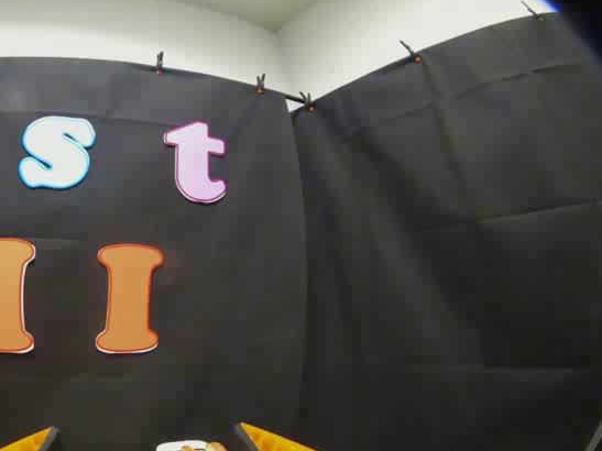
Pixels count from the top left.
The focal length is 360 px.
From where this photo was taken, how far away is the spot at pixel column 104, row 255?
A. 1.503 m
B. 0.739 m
B
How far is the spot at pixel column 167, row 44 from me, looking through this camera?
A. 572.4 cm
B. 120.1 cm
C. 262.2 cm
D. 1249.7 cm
B
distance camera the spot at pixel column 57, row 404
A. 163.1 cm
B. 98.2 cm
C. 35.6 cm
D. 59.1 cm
D
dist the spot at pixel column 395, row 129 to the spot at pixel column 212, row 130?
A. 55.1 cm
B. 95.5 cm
A
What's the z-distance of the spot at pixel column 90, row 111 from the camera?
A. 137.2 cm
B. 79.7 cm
B
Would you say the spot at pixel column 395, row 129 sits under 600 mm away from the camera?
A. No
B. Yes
A
